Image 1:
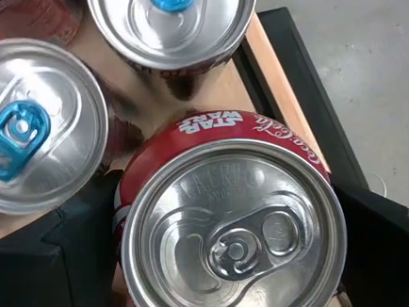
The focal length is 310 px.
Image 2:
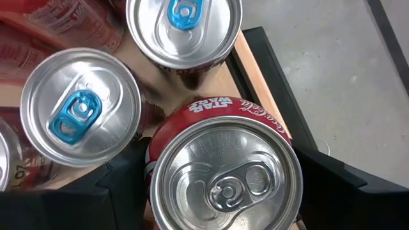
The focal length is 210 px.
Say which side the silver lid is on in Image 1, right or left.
Left.
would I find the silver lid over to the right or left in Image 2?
Left.
